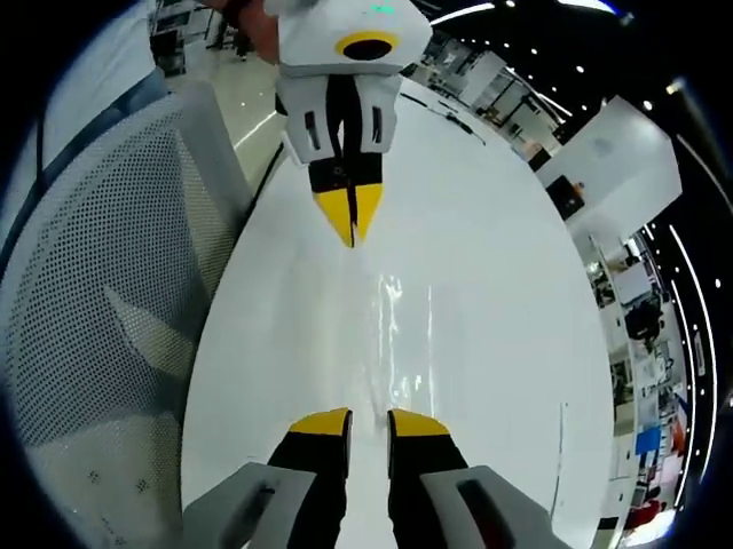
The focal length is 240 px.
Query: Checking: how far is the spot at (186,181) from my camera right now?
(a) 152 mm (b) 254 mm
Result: a
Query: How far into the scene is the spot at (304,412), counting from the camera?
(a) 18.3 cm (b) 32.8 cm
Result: a
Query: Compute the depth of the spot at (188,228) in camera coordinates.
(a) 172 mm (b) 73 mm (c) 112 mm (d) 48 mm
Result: a
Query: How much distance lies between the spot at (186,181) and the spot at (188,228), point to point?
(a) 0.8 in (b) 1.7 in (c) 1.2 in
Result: b
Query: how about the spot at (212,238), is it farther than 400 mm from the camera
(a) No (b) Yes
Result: a
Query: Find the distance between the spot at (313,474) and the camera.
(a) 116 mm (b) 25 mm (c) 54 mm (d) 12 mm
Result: c
